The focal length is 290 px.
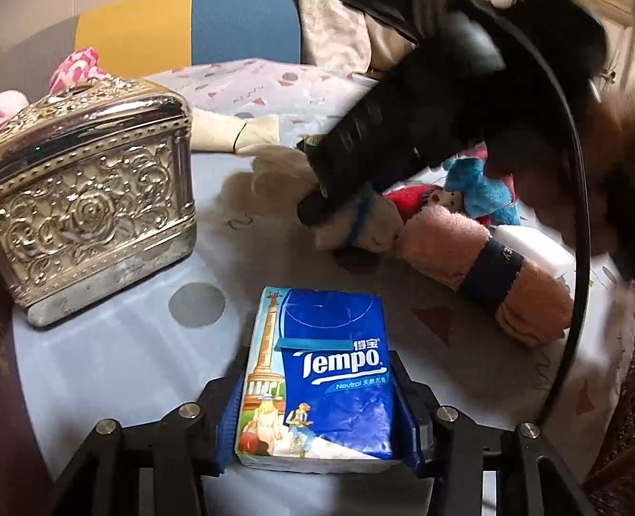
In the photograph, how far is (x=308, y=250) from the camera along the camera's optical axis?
0.606 ft

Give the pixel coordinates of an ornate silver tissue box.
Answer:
[82,199]

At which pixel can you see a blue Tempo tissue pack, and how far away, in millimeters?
(325, 370), 94 millimeters

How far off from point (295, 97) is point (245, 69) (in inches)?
7.56

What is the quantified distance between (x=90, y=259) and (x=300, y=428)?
0.399 feet

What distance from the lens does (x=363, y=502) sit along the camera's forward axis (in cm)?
7.8

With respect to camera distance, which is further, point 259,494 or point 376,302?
point 376,302

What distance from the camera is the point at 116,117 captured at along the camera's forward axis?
0.294 ft

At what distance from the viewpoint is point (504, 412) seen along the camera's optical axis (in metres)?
0.108

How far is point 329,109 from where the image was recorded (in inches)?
17.45

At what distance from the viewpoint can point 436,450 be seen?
62 millimetres

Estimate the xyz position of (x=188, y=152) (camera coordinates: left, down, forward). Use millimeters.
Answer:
(63, -53, 128)

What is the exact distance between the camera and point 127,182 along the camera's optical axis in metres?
0.108

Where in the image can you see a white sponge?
(534, 242)

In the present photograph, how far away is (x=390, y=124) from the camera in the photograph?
0.330 ft

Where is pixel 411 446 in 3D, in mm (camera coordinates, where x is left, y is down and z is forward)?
(-26, 51, 65)

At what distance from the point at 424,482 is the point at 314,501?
4.4 centimetres

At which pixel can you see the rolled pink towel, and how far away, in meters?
(477,271), 0.149 meters

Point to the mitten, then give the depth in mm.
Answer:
[368, 223], 167 mm

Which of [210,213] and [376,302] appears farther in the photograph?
[210,213]

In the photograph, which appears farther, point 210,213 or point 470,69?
point 210,213
